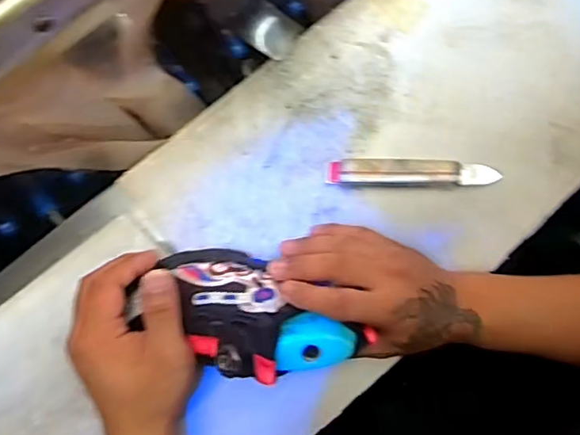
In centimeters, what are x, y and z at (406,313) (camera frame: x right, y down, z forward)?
(9.2, 7.6, 41.6)

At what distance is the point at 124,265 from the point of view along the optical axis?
45.7cm

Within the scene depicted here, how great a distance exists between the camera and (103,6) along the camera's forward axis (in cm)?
33.7

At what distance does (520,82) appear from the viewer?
1.638 feet

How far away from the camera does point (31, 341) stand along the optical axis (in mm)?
541

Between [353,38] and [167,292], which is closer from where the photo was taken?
[167,292]

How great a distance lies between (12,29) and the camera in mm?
309

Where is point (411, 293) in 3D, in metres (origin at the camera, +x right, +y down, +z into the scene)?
(0.097, 0.061, 0.417)

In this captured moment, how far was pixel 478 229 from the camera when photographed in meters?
0.491

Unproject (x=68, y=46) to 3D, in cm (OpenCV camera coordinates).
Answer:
(-12.7, -10.2, 34.4)

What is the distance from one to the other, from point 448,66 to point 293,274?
0.262 metres

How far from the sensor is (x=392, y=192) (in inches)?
19.99

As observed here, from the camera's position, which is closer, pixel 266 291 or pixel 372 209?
pixel 266 291

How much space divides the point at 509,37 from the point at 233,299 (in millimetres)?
369

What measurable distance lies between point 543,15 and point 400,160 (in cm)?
22.2

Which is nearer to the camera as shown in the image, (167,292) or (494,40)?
(167,292)

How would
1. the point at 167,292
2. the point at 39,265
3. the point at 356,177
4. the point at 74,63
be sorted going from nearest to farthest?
the point at 74,63
the point at 167,292
the point at 356,177
the point at 39,265

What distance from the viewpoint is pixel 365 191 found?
0.513 meters

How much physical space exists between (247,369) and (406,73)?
1.006 ft

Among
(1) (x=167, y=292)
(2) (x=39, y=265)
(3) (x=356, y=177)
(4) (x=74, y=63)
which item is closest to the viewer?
(4) (x=74, y=63)

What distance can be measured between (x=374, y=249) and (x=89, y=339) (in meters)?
0.218

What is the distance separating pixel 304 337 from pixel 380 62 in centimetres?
27.5

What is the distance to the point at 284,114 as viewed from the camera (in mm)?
525
